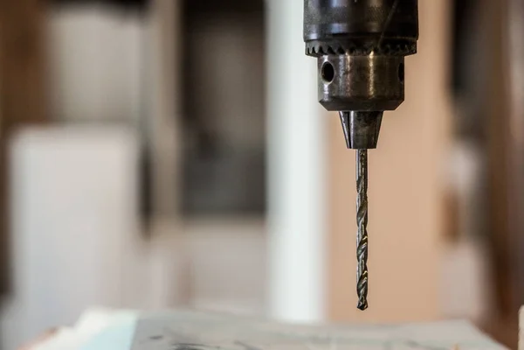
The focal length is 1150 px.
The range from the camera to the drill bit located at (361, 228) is 0.49 meters.
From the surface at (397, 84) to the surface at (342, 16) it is 0.04 meters.
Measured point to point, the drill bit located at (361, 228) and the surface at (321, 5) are 0.10 meters apart.
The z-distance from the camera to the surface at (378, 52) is 0.48 meters.
